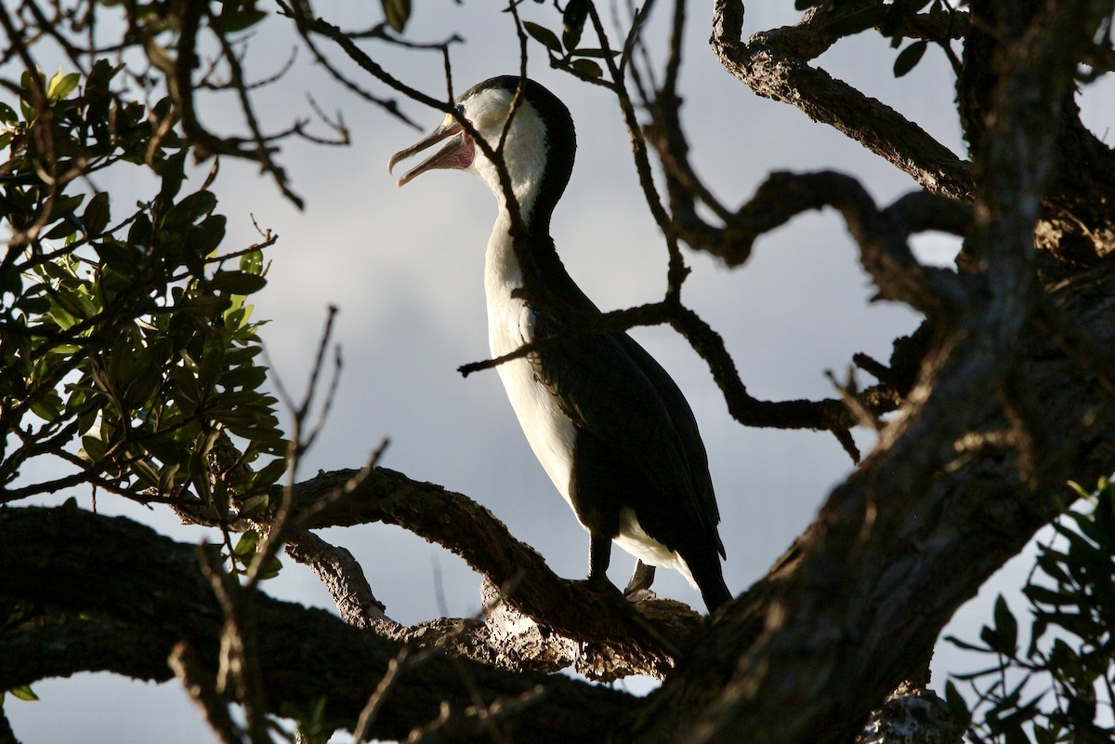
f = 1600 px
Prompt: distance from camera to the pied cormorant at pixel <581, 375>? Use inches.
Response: The camera is 53.1in from the pied cormorant at pixel <581, 375>.

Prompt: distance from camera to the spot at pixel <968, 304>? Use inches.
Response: The camera is 30.5in from the spot at pixel <968, 304>.

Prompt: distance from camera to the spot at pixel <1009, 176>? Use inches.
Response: The camera is 30.7in from the spot at pixel <1009, 176>.

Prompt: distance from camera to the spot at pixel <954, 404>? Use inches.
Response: The camera is 30.0in from the spot at pixel <954, 404>.

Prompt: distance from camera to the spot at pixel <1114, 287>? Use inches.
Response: The camera is 36.0in from the spot at pixel <1114, 287>.

